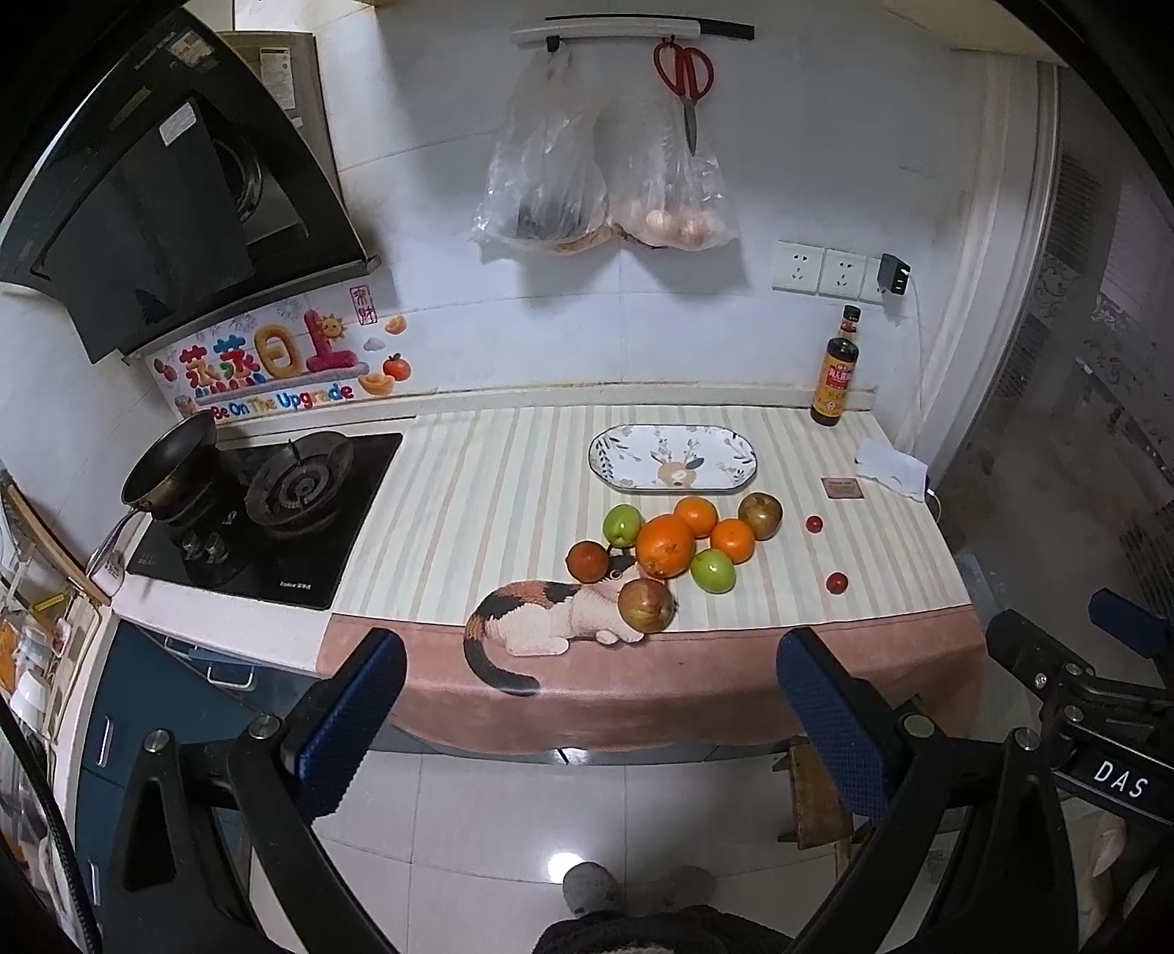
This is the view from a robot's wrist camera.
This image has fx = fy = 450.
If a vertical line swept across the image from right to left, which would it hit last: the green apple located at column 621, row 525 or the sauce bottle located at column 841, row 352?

the green apple

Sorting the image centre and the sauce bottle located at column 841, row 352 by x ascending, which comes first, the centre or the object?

the centre

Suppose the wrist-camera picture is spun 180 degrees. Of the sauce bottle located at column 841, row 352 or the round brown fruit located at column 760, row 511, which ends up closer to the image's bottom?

the sauce bottle

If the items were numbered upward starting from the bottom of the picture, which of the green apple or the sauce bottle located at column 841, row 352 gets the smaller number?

the green apple

